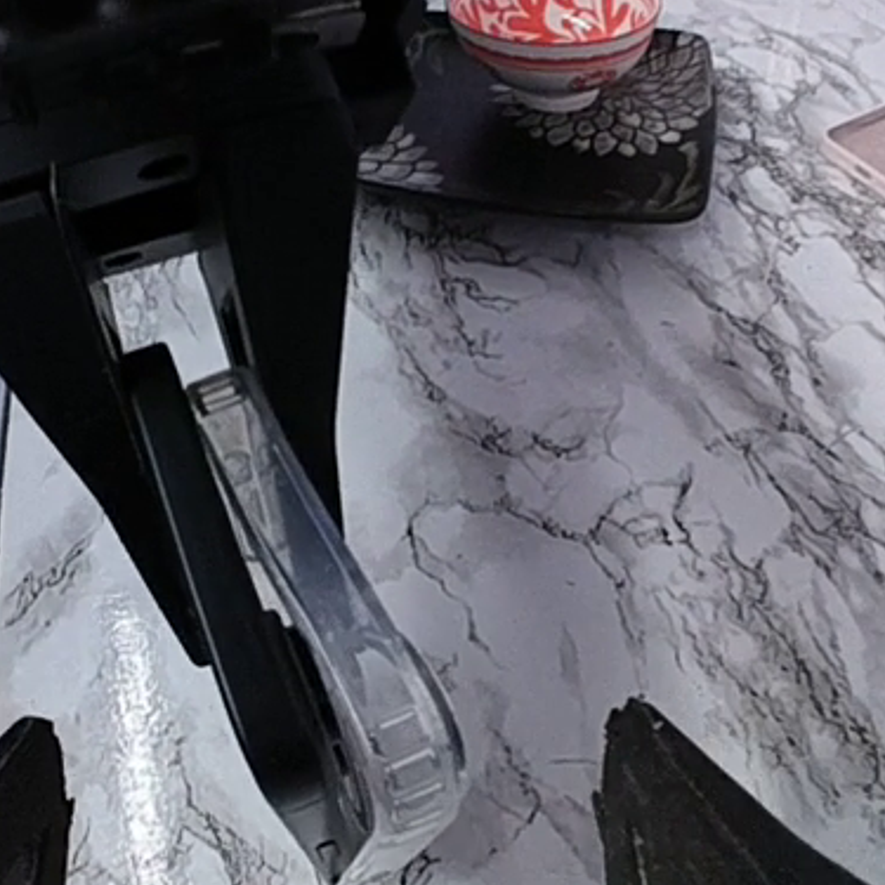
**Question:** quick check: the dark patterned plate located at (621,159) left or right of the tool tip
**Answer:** right

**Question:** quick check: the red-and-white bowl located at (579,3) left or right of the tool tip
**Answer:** right

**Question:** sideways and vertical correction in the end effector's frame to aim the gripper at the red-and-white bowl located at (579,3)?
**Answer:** 0.147 m to the right, then 0.083 m up

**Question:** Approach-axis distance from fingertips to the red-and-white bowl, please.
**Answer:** roughly 0.412 m

